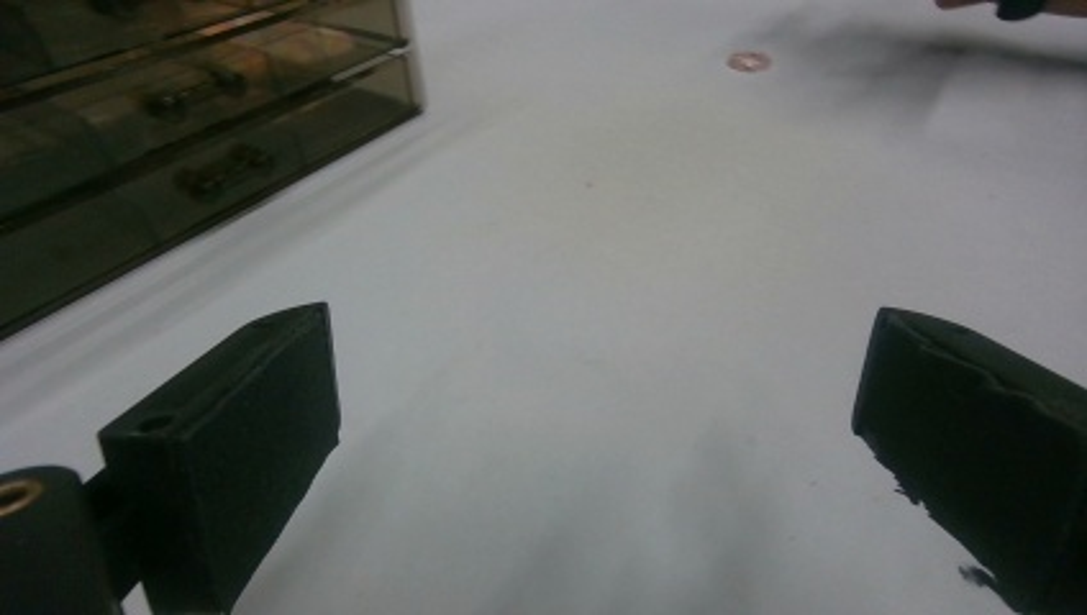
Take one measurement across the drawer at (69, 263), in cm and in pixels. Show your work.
Actual size ≈ 2.7 cm
Edge pixels: (48, 219), (81, 288)
Apparent size = √((81 − 48)² + (288 − 219)²) = 76 px
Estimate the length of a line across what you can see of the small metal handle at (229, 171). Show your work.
Actual size ≈ 3.8 cm
Edge pixels: (183, 191), (270, 154)
Apparent size = √((270 − 183)² + (191 − 154)²) = 95 px
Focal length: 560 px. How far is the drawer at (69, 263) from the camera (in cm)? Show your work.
Distance from the camera = focal length × actual size / apparent size = 560 × 2.7 / 76 = 19.9 cm
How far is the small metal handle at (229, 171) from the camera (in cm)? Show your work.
Distance from the camera = focal length × actual size / apparent size = 560 × 3.8 / 95 = 22.4 cm
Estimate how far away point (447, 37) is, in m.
0.402
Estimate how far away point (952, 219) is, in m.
0.239
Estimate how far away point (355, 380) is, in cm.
17.7
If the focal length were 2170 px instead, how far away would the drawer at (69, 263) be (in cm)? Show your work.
Distance from the camera = focal length × actual size / apparent size = 2170 × 2.7 / 76 = 77.1 cm
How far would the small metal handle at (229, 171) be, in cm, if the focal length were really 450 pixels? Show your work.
Distance from the camera = focal length × actual size / apparent size = 450 × 3.8 / 95 = 18.0 cm
